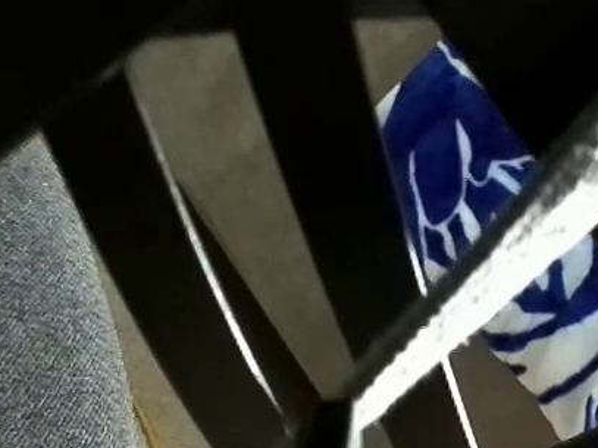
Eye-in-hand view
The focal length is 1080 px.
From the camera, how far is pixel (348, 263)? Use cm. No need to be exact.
20
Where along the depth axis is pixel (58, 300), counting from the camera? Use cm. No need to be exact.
69
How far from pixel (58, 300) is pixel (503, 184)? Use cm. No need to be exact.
86
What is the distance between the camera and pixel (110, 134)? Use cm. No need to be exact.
19
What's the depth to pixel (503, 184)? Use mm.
1437
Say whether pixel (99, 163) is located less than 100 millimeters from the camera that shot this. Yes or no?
no
